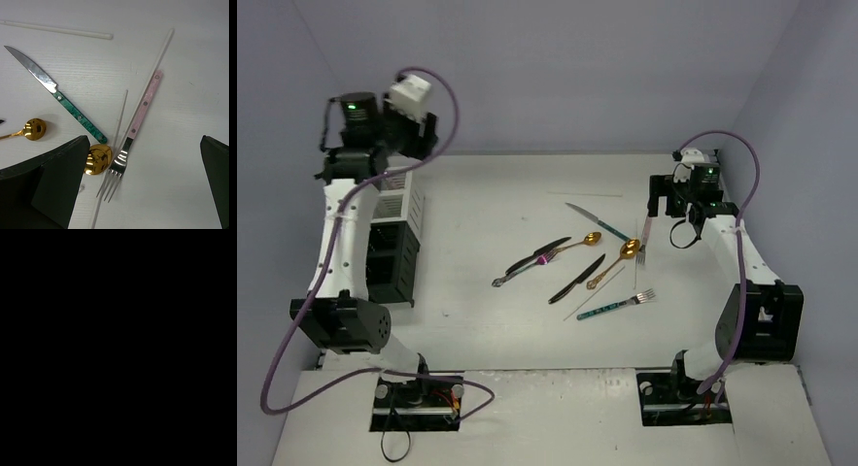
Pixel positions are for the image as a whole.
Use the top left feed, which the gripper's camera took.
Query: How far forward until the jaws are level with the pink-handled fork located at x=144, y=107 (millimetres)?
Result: 121 mm
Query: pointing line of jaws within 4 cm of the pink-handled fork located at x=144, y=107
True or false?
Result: false
